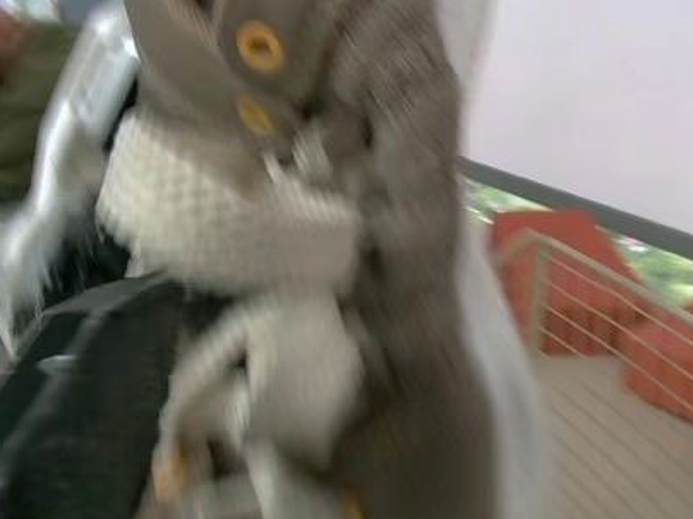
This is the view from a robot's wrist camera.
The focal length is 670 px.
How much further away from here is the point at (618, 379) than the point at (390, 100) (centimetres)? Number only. 39.2
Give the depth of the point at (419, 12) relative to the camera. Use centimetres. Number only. 9.7
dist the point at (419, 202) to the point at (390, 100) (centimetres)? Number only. 1.6
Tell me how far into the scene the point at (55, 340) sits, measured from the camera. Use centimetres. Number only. 7.5
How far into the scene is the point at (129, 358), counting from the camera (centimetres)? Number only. 8.5
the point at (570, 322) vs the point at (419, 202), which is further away point at (570, 322)
